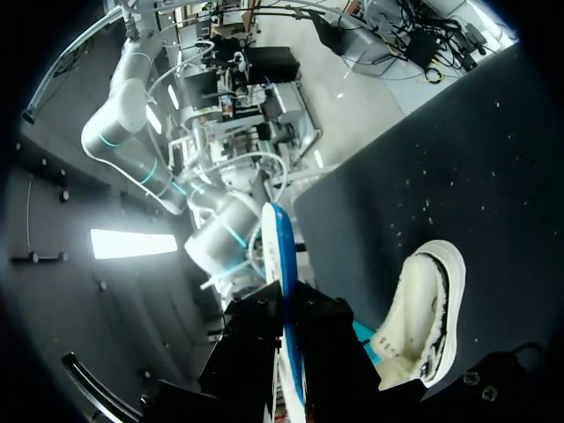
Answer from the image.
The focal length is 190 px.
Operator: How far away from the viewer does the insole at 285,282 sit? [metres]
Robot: 0.100 m
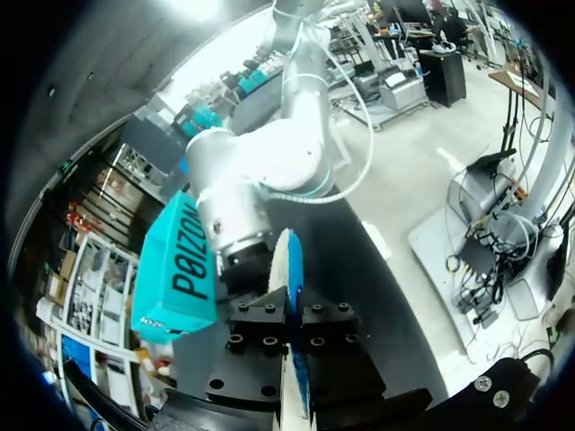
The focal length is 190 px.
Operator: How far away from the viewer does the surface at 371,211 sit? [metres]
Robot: 1.153 m
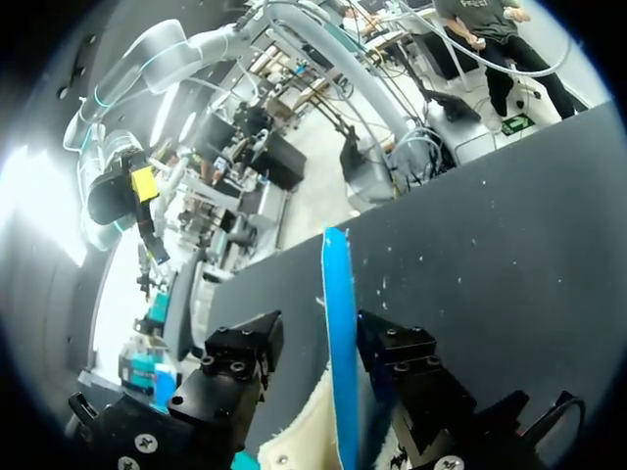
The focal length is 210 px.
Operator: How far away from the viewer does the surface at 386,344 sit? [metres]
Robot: 0.075 m
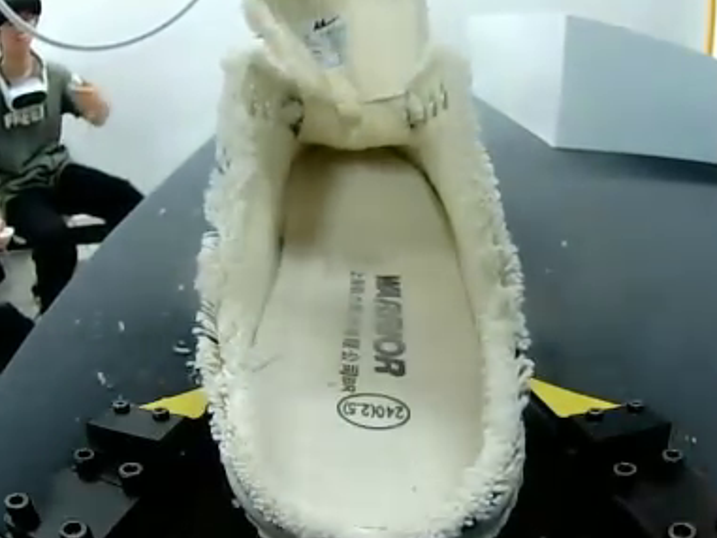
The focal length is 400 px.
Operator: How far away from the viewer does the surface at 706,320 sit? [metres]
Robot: 0.139 m
